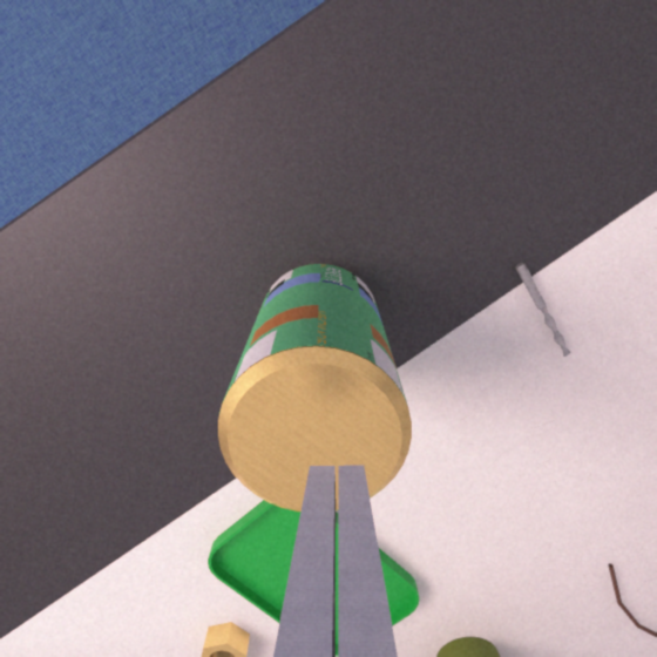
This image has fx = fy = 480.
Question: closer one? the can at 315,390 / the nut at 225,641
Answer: the can

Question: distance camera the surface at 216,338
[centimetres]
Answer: 27.6 cm

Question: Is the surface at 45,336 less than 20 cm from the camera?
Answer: no

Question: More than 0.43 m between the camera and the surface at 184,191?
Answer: no

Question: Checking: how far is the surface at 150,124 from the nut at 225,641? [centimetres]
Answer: 34.5 cm

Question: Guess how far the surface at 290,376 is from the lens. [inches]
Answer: 5.9 in

